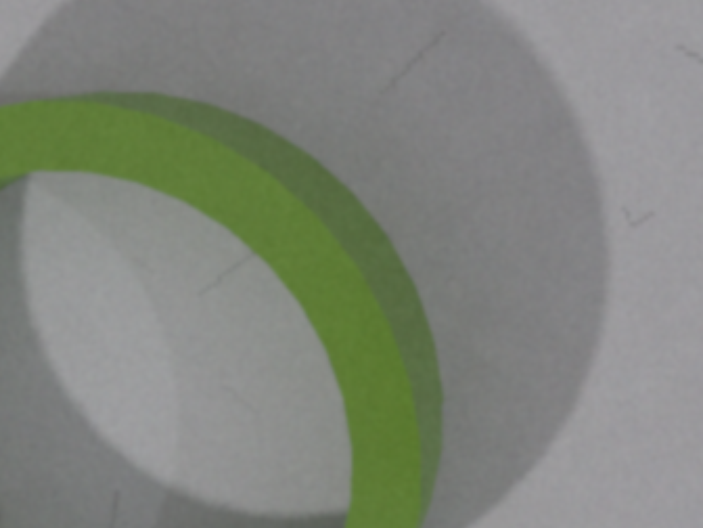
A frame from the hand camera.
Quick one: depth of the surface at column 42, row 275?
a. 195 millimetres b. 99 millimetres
a. 195 millimetres
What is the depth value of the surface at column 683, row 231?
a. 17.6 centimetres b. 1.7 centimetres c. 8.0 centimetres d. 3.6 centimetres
a. 17.6 centimetres
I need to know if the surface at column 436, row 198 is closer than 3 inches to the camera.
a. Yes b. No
b. No
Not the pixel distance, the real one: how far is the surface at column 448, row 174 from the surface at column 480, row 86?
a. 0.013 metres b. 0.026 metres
a. 0.013 metres
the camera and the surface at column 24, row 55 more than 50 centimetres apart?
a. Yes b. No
b. No
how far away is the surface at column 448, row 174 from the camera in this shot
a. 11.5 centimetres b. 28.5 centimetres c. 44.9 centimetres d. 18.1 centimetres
d. 18.1 centimetres
